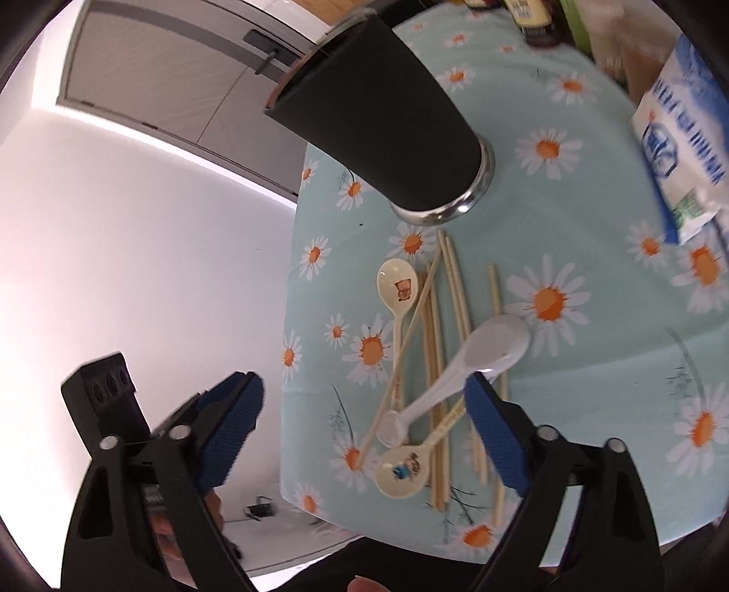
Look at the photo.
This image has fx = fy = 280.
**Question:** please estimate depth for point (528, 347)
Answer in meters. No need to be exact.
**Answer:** about 0.16 meters

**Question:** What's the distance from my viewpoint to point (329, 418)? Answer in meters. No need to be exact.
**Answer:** about 0.27 meters

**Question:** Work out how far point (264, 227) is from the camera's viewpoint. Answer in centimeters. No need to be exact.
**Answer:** about 164 centimeters

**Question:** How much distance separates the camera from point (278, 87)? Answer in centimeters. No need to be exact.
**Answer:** about 17 centimeters

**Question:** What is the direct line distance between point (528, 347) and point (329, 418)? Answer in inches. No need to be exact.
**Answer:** about 8 inches

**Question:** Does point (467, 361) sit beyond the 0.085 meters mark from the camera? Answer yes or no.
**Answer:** yes

